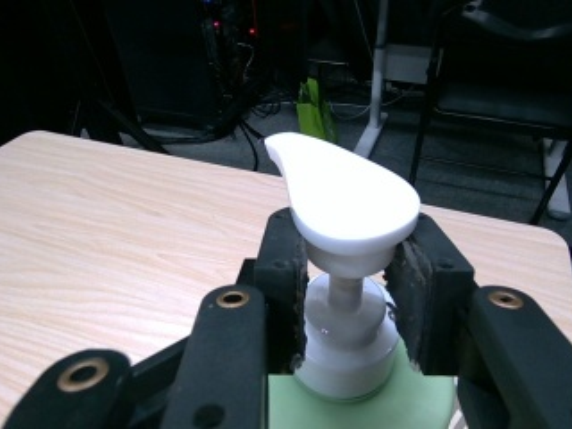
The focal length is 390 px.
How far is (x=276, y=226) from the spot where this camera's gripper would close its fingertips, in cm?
2.5

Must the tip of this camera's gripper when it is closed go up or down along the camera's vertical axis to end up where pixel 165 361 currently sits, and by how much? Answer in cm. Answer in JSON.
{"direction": "down", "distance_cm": 1.9}

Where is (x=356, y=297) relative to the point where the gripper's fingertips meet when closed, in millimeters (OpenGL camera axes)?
(4, -18, -2)

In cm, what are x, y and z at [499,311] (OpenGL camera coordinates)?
(3.6, -1.7, -6.3)

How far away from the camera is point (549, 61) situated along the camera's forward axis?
1096 millimetres

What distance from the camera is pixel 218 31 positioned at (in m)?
1.76

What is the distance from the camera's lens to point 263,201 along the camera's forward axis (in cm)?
49.2

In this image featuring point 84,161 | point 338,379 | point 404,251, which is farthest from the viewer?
point 84,161

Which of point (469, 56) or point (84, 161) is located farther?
point (469, 56)

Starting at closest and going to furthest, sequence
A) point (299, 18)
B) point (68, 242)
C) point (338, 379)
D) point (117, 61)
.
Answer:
1. point (338, 379)
2. point (68, 242)
3. point (117, 61)
4. point (299, 18)

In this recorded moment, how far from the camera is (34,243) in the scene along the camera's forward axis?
1.523 ft

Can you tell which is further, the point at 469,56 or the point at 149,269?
the point at 469,56

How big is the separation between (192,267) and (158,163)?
0.713 feet

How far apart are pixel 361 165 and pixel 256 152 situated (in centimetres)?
161.1

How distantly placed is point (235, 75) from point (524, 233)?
1.69 m

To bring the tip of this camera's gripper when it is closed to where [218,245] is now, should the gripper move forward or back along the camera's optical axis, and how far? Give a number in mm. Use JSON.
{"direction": "forward", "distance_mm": 328}

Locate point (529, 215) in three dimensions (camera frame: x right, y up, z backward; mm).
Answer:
(849, -3, -1288)

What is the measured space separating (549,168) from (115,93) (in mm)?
1714

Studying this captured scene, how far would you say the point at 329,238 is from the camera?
86 millimetres

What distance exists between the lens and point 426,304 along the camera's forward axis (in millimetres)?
76

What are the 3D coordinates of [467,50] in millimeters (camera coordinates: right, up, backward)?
(562, 507, -1159)

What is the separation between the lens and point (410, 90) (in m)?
1.82

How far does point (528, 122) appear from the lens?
0.99 m

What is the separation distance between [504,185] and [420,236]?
1.55 meters

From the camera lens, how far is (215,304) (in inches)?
2.73

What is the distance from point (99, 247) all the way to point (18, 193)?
7.09 inches

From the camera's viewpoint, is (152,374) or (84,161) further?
(84,161)
